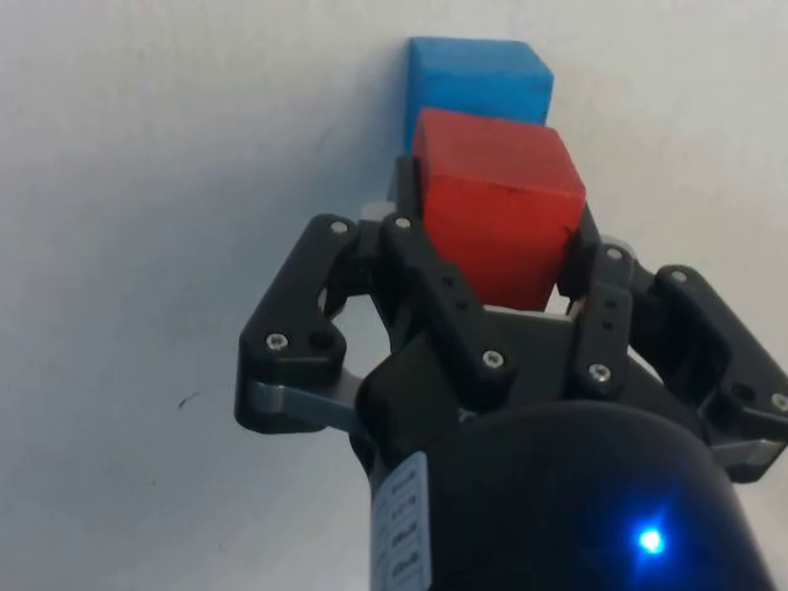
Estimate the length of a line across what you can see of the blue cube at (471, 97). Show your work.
True size: about 6.0 cm
Opposite edges: (407, 94), (550, 101)
Size in pixels = sqrt((550 - 407)^2 + (101 - 94)^2) = 143 px
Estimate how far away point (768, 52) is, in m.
0.34
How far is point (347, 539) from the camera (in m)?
0.50
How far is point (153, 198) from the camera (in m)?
0.35
